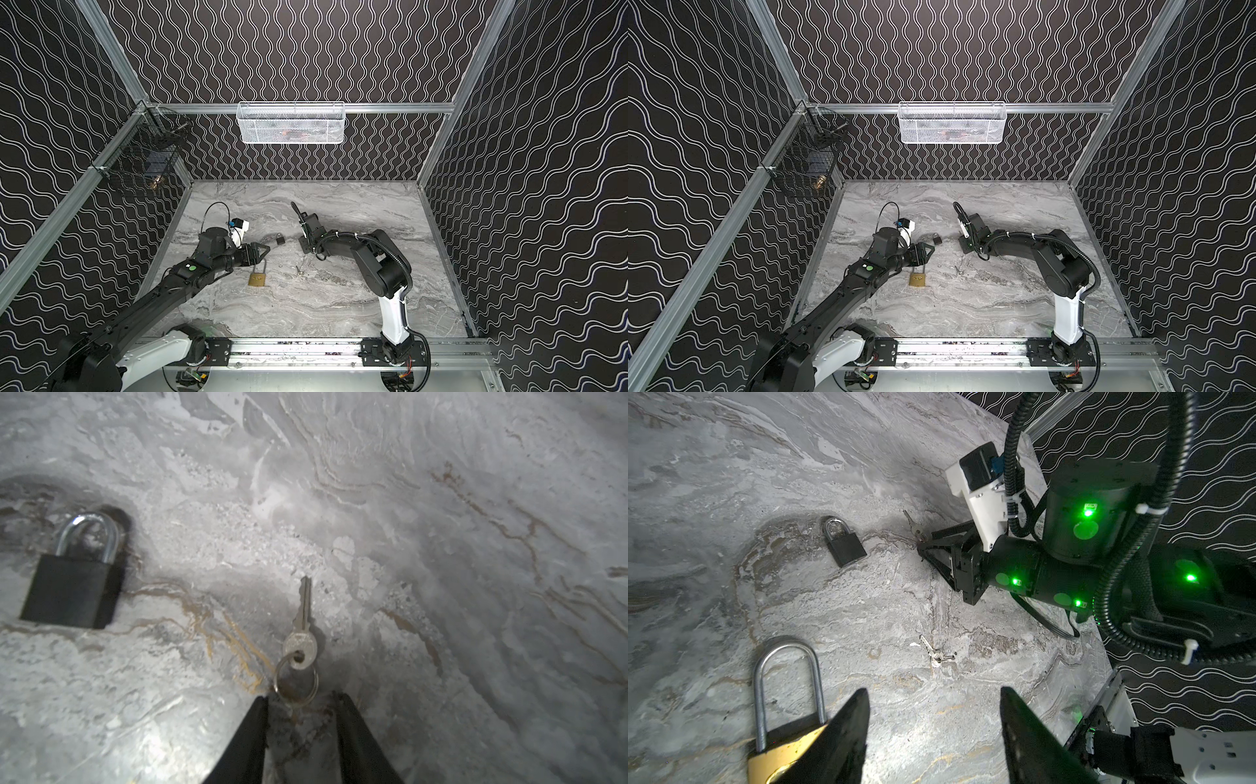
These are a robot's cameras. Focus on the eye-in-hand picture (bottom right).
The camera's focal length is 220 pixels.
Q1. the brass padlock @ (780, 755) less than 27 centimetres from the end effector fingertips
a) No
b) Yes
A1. b) Yes

